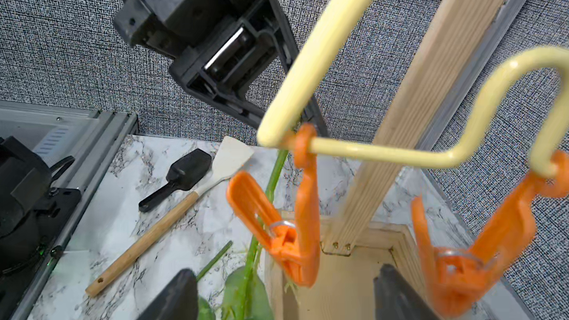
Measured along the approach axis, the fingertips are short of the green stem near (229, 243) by 24.0 centimeters.
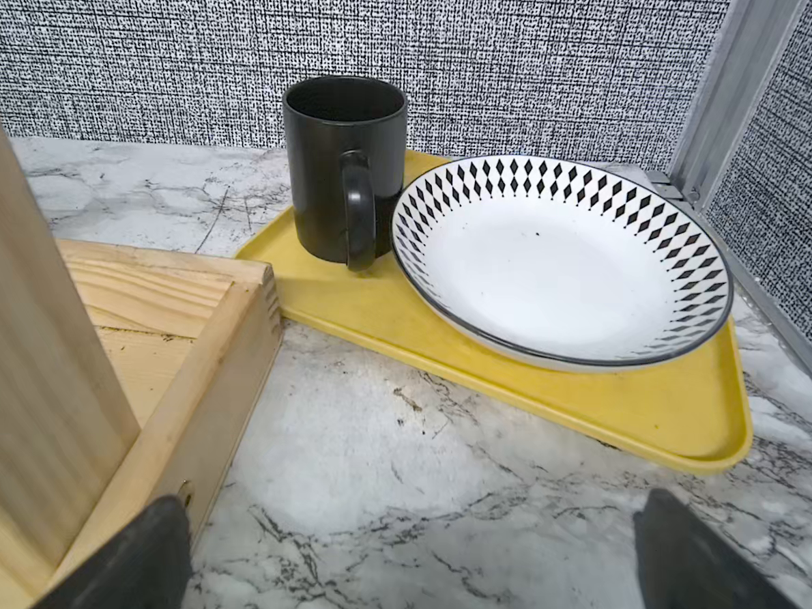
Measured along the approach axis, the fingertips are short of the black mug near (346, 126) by 19.6 centimeters.
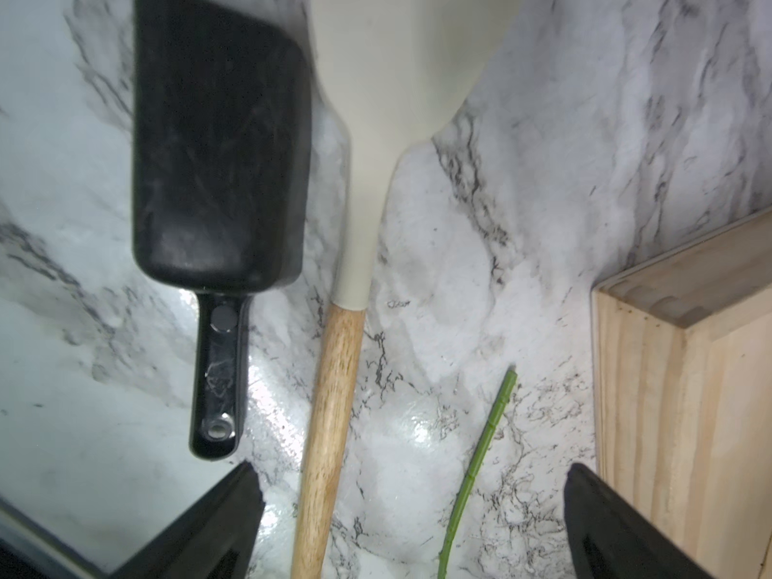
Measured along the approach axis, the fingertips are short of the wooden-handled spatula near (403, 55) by 6.3 centimeters.
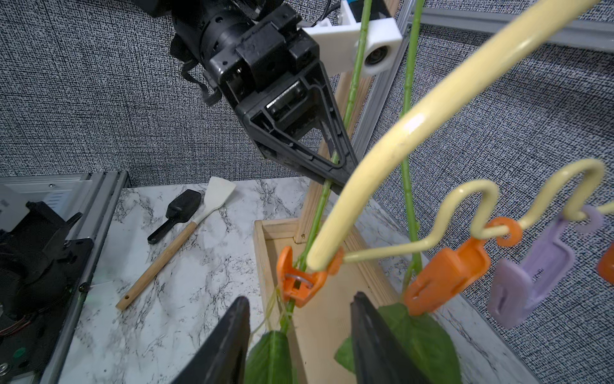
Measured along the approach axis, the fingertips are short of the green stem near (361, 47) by 12.3 centimeters.
